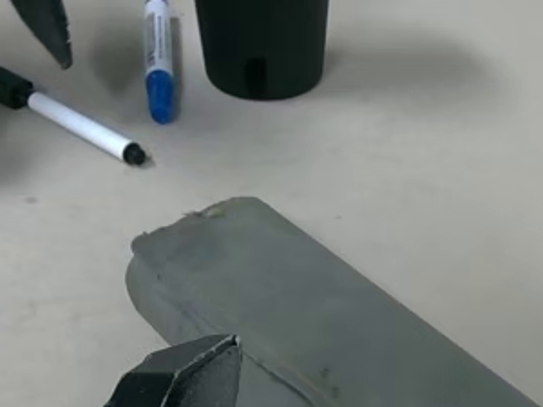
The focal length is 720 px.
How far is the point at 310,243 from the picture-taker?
0.22 metres

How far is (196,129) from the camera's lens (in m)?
0.32

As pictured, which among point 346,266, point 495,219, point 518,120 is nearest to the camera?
point 346,266

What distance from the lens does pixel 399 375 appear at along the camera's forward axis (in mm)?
180

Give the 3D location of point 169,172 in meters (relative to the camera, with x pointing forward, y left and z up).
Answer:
(0.293, 0.040, 0.012)

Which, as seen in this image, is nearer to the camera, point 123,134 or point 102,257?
point 102,257

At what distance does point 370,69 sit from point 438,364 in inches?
8.10

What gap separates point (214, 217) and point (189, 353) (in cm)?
14.2

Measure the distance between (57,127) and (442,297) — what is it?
0.18 metres

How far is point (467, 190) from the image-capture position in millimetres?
279

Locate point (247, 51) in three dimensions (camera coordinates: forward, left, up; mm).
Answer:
(324, 10, 66)

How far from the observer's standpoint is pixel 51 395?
0.21 metres

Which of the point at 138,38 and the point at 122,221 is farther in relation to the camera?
the point at 138,38

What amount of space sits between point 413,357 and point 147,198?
0.13 m

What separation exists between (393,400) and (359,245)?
90mm

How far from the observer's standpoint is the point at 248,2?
1.020ft

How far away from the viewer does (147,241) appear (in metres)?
0.22

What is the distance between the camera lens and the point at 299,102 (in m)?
0.34

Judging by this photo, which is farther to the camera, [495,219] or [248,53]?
[248,53]

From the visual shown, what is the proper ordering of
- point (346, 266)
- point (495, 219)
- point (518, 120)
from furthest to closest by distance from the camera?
point (518, 120) → point (495, 219) → point (346, 266)

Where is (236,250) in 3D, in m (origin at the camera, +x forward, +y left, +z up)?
(0.221, 0.010, -0.015)

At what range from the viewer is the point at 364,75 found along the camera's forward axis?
0.35m

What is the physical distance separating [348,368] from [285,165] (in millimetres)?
129
